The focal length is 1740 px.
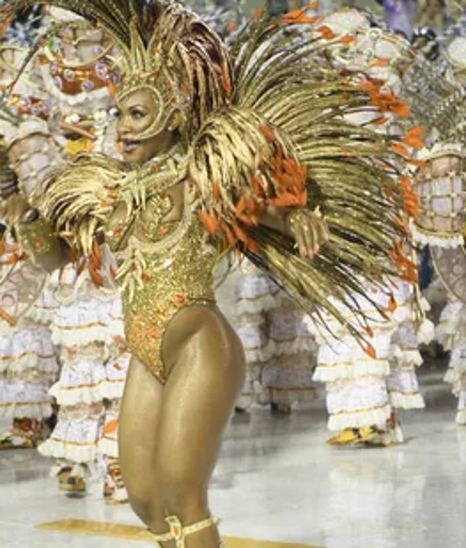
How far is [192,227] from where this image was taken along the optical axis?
14.3ft

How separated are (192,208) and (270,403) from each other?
469cm

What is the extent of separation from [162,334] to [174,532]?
494 millimetres

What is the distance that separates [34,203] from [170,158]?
0.49 meters

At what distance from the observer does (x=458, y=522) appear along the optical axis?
6289mm

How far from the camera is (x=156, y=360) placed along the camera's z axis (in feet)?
14.4

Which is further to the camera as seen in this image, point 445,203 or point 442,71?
point 442,71

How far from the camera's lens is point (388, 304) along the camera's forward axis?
7.47m

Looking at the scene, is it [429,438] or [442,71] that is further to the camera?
[442,71]

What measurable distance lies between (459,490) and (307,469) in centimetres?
76

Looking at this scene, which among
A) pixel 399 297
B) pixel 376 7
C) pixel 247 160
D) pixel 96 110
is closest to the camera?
pixel 247 160

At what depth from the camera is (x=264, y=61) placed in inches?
180

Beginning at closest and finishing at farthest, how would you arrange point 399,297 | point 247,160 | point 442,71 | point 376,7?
point 247,160
point 399,297
point 442,71
point 376,7

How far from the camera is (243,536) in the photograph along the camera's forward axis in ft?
20.2

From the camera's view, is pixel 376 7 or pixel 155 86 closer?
pixel 155 86

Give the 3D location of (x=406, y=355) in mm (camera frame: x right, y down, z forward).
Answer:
(787, 369, 7949)

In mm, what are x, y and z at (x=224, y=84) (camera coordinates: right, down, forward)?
(-22, -484, 4437)

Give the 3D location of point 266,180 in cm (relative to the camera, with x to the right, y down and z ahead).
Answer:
(8, -23, 426)

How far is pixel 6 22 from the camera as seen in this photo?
4.57m

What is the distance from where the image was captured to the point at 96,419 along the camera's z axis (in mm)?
6849

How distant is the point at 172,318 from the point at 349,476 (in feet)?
9.78

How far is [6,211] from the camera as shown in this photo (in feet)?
15.3

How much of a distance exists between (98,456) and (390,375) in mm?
1740
